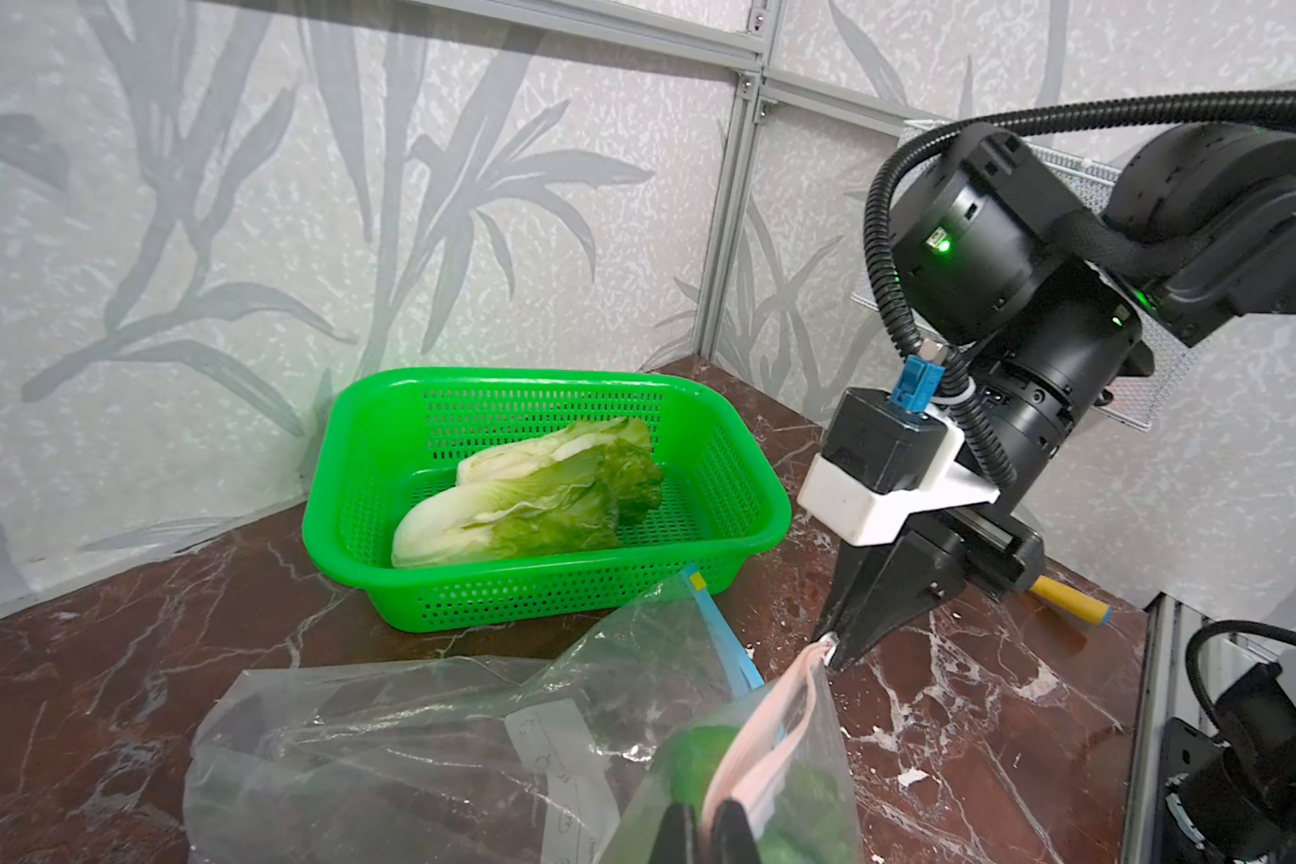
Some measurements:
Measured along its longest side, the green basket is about 15.0 inches.
